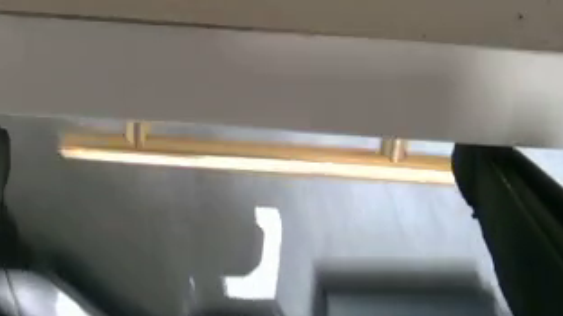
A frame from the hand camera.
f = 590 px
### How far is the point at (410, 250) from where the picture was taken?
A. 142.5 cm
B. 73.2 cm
B.

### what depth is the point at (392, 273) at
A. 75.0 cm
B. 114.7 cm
A.

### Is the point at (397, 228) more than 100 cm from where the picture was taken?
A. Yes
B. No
B.

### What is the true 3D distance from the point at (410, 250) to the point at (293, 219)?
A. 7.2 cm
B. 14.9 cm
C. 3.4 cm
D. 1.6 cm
B.

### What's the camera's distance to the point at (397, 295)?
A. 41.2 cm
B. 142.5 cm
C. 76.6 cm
C.

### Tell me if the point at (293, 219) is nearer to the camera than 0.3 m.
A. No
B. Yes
A.

